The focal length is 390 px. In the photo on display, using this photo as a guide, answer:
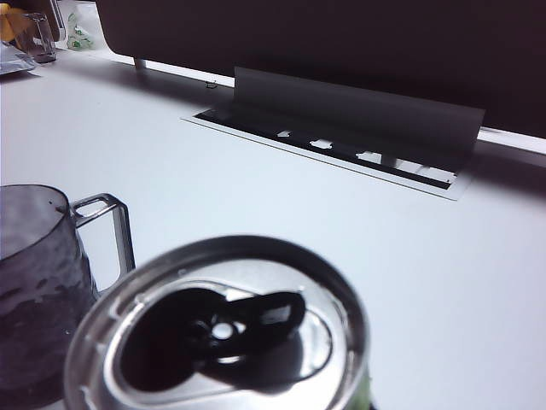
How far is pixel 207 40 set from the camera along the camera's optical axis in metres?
0.641

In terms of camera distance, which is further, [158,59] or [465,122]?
[158,59]

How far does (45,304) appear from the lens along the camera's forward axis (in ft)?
0.613

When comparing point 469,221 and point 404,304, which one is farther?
point 469,221

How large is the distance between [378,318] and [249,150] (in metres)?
0.278

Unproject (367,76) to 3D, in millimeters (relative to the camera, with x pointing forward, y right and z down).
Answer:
(500, 115, -163)

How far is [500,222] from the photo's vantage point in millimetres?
338

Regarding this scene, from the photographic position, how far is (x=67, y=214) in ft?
0.633

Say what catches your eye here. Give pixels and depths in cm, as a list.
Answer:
- cup (38, 291): 18.1 cm

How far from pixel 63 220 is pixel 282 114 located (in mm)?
418

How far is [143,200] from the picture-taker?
0.383 m

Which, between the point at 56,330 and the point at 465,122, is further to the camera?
the point at 465,122

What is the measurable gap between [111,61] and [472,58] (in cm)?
76.3

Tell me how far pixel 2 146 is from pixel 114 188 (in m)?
0.219

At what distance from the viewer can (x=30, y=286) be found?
6.96 inches

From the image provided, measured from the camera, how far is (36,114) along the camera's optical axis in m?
0.599

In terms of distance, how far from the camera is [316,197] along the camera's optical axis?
1.245ft

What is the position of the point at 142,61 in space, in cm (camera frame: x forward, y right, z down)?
(80.3, -27.8, -29.4)
